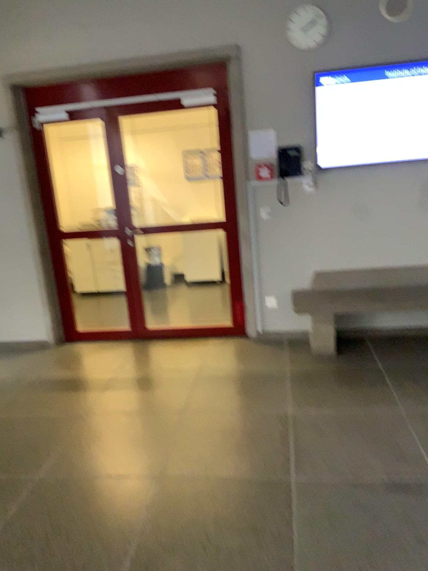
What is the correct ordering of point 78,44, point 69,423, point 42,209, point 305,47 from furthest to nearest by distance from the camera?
point 42,209 → point 78,44 → point 305,47 → point 69,423

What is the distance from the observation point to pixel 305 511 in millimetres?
2176

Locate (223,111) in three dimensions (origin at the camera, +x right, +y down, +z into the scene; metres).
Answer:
(0.08, -1.42, 4.02)

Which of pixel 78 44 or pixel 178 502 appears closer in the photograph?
pixel 178 502

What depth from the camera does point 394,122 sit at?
12.2ft

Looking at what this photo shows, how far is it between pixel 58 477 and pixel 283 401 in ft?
4.80

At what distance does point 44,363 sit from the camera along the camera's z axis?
167 inches

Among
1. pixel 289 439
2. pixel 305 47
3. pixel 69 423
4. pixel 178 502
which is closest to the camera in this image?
pixel 178 502

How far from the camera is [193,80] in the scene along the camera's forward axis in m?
3.96

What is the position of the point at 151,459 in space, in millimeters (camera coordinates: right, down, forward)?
(-345, 1013, 2674)

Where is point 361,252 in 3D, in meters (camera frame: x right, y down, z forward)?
(1.26, -0.23, 4.03)

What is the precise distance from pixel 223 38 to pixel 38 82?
1648 mm

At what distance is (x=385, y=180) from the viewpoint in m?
3.89

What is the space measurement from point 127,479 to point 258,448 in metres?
0.74

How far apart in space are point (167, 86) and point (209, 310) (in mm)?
2058

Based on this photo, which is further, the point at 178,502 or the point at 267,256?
the point at 267,256

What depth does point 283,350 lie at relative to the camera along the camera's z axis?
4.14 meters

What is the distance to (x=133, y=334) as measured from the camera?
455cm

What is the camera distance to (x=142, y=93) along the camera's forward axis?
13.3 feet

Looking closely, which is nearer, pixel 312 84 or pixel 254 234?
pixel 312 84

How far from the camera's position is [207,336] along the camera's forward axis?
451 cm

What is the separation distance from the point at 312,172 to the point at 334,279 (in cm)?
91

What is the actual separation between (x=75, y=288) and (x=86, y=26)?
238cm
